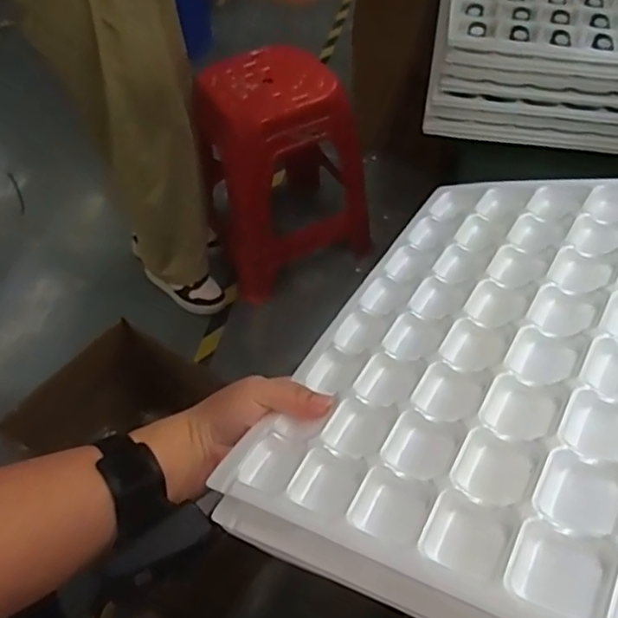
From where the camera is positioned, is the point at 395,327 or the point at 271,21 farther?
the point at 271,21

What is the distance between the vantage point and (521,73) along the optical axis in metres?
0.620

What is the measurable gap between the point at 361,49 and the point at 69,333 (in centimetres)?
110.1

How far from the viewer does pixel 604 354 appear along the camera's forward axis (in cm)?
36.2

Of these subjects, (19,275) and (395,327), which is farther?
(19,275)

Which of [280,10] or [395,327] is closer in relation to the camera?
[395,327]

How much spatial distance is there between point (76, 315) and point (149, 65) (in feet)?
2.265

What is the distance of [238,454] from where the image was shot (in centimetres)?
40.7

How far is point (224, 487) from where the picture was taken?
38.4 cm

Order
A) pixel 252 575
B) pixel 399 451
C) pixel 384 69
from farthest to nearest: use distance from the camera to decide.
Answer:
pixel 384 69 → pixel 252 575 → pixel 399 451

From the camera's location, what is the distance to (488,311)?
1.409 ft

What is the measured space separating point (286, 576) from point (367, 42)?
53.94 inches

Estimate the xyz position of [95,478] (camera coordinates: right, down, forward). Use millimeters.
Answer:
(-139, 110, 393)

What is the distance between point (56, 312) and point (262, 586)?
87.1cm

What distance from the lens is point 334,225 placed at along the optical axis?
4.802 ft

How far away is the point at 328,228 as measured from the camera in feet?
4.804

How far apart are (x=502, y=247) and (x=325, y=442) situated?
20.9 centimetres

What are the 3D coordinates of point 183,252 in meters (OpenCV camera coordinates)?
(-0.303, -0.137, 1.453)

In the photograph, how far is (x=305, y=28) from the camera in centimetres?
245.6

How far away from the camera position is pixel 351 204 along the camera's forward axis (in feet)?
4.823

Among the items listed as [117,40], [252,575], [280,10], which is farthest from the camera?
[280,10]

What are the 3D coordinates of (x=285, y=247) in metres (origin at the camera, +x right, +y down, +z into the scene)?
(-0.058, -0.148, 1.464)

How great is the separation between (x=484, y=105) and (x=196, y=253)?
951 mm
